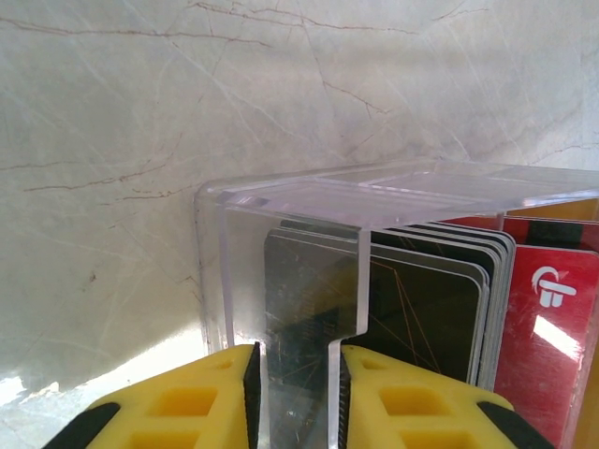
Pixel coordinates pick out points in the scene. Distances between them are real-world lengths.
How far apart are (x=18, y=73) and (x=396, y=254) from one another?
0.09 metres

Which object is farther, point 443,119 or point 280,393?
point 443,119

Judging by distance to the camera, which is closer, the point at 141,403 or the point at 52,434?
the point at 141,403

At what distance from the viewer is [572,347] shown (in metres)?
0.09

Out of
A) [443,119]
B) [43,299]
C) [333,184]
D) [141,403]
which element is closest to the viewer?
[141,403]

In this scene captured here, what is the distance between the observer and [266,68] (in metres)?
0.10

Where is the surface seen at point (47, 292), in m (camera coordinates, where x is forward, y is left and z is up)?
(0.083, 0.056, -0.015)

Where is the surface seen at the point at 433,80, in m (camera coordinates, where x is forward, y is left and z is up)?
(0.130, -0.050, 0.052)

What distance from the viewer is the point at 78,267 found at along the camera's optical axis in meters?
0.09

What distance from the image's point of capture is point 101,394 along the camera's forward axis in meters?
0.09

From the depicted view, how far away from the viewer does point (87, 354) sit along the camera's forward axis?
90mm

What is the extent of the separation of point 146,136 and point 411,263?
0.07 meters

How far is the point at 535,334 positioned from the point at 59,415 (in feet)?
0.40

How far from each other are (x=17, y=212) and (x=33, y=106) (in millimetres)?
22

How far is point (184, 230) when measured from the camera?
9.6 centimetres

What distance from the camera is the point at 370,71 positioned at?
0.12 m

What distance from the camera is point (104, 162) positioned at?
8.3 cm
